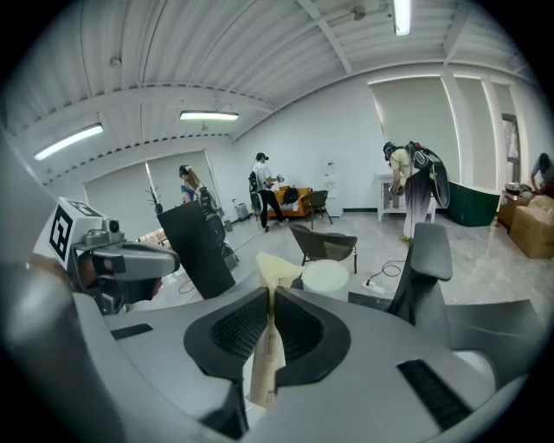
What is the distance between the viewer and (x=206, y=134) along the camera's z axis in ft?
10.43

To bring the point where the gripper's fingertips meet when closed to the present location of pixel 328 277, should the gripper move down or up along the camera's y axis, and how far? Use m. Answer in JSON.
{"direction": "down", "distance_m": 0.046}

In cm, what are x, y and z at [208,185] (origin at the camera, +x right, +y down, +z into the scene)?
(-199.0, -109.5, 361.9)

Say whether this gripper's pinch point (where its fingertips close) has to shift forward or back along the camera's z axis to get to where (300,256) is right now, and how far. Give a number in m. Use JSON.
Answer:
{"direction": "forward", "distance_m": 1.615}

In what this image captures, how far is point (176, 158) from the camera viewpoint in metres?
2.89

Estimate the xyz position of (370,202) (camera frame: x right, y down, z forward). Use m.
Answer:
(1.966, -0.405, 2.294)

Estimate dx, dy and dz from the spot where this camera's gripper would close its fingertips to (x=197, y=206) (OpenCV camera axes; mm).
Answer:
(-721, -201, 1031)

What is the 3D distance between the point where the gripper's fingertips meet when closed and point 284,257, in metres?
1.76

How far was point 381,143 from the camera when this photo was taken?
5.816 ft

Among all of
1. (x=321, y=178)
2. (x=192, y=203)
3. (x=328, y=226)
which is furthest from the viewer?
(x=321, y=178)

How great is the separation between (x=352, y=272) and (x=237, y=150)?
14.825 ft

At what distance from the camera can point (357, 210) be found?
254.3cm

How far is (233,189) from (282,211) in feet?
6.86

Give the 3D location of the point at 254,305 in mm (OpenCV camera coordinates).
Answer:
(-15, 64, 89)

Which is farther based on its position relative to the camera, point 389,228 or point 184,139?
point 184,139

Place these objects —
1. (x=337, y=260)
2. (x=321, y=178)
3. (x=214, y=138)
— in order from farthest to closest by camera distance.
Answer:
(x=214, y=138), (x=321, y=178), (x=337, y=260)

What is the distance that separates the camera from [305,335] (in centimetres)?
7.5

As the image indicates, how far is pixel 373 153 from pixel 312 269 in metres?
2.81

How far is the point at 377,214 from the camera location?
216.7 centimetres

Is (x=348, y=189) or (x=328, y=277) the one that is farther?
(x=348, y=189)

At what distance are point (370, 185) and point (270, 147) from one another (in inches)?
101.49

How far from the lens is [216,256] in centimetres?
127.8

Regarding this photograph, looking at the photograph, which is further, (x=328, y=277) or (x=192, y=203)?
(x=192, y=203)

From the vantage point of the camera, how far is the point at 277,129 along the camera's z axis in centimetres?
288.7

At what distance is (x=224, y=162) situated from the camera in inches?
150.91

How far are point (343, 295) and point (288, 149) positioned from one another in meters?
3.37

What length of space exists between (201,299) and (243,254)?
38.09 inches
